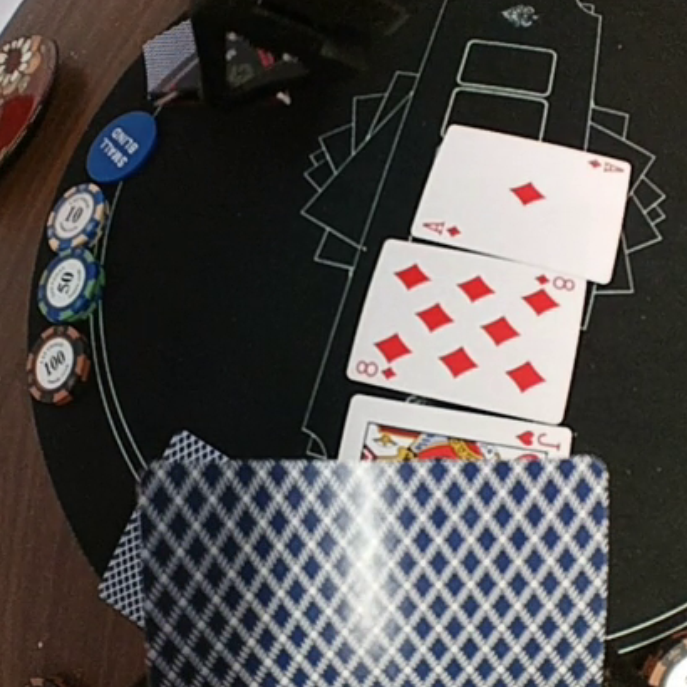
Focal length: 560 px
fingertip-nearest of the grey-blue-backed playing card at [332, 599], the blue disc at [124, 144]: the grey-blue-backed playing card
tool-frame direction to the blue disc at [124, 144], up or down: up
